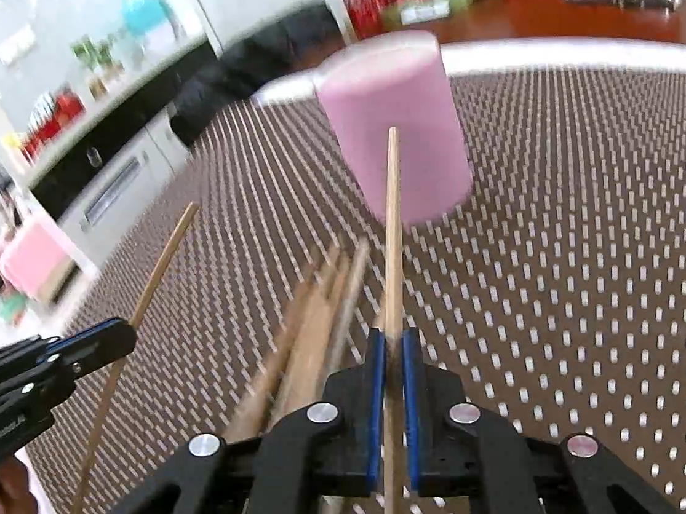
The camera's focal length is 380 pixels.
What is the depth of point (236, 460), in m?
0.067
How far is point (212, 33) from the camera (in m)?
1.171
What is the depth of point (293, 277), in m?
0.256
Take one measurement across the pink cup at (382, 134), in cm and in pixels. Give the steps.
True size ≈ 7.6 cm
Edges: (340, 147), (456, 112)
Size in pixels = √((456 - 340)² + (147 - 112)²) = 121 px
